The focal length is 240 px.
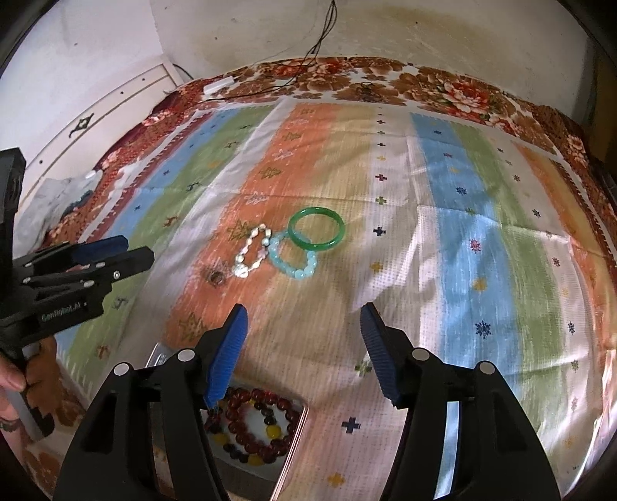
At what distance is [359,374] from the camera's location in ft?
0.65

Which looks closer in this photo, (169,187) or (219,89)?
(169,187)

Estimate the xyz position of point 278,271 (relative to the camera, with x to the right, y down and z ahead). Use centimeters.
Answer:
(-3.5, 2.2, 28.3)

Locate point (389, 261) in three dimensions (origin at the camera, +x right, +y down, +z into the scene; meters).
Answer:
(0.097, 0.011, 0.270)

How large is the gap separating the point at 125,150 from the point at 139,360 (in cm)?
76.8

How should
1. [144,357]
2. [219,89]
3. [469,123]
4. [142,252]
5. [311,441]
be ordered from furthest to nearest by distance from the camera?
[219,89], [469,123], [144,357], [311,441], [142,252]

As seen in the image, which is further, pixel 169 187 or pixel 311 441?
pixel 169 187

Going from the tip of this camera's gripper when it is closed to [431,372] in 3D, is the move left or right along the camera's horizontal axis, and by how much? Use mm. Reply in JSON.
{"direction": "right", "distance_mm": 41}

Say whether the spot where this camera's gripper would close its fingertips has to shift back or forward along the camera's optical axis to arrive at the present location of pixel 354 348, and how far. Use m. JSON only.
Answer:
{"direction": "forward", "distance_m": 0.088}

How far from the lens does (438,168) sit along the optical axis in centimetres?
36.9

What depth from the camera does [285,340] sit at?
0.23 m

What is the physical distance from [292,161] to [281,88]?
0.50 metres

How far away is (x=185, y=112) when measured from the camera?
27.93 inches

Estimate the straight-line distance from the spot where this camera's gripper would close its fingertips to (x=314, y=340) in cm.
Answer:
11.1

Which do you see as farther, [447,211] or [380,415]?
[447,211]

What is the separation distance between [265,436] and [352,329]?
0.14 meters

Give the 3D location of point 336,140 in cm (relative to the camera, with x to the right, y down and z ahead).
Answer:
(5.9, -23.2, 44.8)

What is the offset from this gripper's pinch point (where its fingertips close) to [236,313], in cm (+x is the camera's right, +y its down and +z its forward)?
(-3.5, -0.8, -2.2)

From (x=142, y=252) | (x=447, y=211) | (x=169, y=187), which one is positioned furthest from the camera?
(x=169, y=187)

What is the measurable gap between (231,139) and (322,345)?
0.51 m

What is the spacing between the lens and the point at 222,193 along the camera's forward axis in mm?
384

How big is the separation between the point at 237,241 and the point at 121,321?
0.692ft

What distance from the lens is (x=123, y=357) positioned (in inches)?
8.48

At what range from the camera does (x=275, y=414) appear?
181 mm

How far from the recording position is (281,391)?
200 millimetres

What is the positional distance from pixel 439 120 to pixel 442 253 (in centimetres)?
47.3

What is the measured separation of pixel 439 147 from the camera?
0.41 metres
